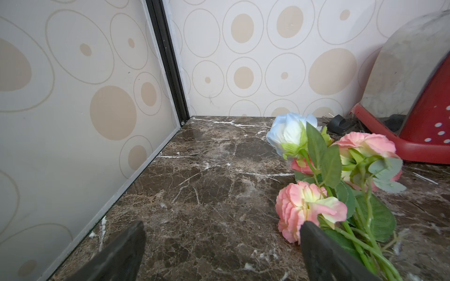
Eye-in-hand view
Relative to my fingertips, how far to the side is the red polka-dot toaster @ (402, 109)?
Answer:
Right by 29.2 centimeters.
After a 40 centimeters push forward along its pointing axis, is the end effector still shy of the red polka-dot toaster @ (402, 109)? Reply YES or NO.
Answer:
NO.
